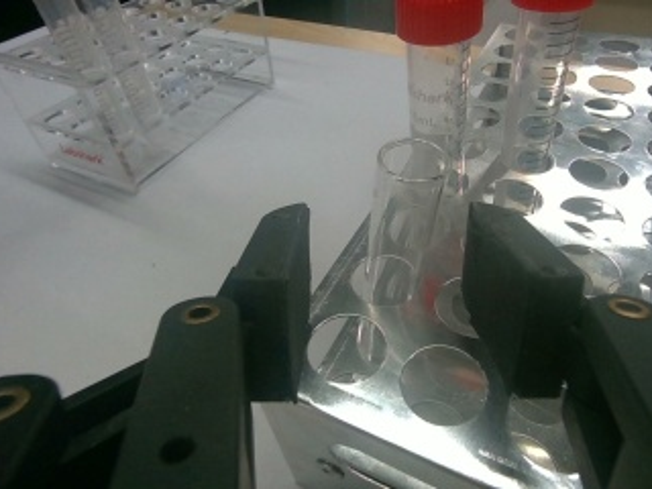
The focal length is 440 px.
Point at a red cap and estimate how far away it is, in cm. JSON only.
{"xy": [437, 23], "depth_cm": 10.1}
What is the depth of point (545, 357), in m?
0.070
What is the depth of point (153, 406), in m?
0.054
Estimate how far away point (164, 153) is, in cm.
28.5
